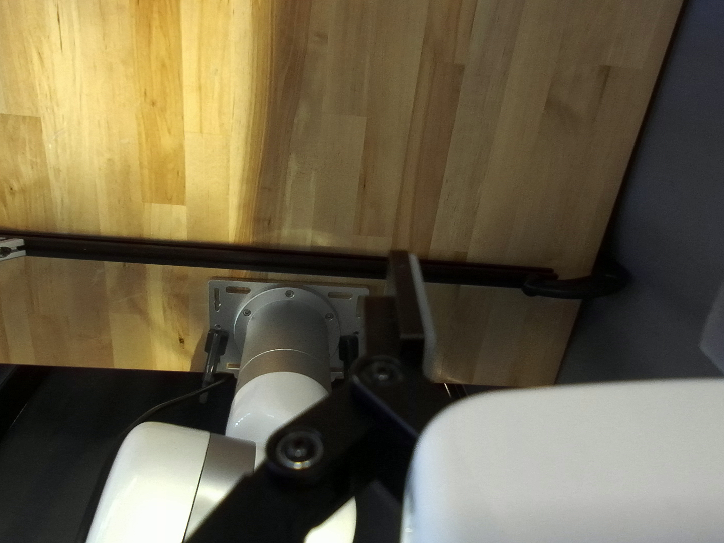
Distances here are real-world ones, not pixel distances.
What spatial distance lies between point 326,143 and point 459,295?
0.800 ft

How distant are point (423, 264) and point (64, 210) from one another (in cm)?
39.9

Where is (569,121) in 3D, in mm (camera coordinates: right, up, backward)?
(219, 159, -576)

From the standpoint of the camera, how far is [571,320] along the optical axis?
2.233ft

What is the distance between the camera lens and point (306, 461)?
3.50 inches

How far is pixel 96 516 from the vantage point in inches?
13.13

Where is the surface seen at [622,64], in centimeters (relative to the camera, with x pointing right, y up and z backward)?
(26.5, 21.2, -55.7)

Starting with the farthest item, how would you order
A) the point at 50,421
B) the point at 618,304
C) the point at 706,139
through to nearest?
the point at 50,421, the point at 618,304, the point at 706,139

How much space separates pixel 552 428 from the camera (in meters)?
0.072

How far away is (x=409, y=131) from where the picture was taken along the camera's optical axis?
56.1 cm

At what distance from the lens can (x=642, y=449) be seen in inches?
2.72

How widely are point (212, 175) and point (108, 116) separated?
0.114 meters

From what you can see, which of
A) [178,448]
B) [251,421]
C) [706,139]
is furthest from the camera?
[706,139]

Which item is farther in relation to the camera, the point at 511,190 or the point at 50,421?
the point at 50,421

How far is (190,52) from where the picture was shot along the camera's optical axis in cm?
50.6

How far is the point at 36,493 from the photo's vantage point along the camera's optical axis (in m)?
0.777

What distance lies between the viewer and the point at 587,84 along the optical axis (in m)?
0.562

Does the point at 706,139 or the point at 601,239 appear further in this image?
the point at 601,239

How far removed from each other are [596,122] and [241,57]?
0.376 metres

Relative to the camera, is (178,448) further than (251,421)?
No

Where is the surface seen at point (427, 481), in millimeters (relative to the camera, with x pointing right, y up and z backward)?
(8, -27, -69)

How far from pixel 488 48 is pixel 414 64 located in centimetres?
7.5
